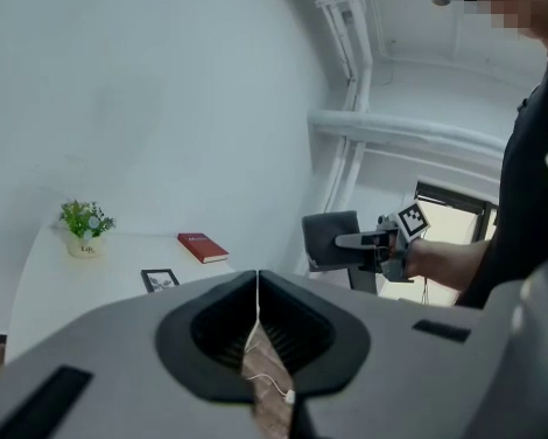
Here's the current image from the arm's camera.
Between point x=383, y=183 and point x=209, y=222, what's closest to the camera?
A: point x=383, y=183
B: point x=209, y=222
B: point x=209, y=222
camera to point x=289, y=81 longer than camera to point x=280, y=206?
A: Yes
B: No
B: No
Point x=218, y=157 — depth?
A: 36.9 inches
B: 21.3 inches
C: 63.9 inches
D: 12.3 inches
A: 36.9 inches
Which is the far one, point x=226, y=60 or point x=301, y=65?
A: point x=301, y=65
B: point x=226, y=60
A: point x=301, y=65
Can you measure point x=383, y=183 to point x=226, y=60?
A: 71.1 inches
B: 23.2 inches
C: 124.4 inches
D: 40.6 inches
A: 71.1 inches
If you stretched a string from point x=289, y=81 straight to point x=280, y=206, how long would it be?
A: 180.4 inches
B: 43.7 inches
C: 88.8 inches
B: 43.7 inches
